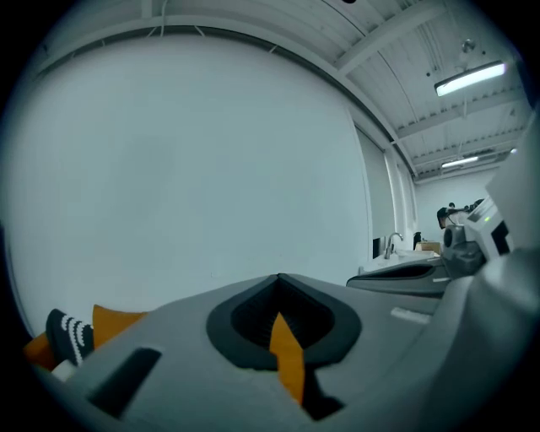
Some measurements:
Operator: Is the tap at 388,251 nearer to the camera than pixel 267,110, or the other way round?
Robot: pixel 267,110
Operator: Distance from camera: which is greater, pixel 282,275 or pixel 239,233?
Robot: pixel 239,233
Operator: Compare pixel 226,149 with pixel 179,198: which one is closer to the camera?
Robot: pixel 179,198
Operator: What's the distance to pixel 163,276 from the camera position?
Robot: approximately 33.7 centimeters
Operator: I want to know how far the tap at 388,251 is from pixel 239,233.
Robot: approximately 133.5 centimeters
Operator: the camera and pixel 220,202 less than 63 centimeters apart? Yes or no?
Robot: yes
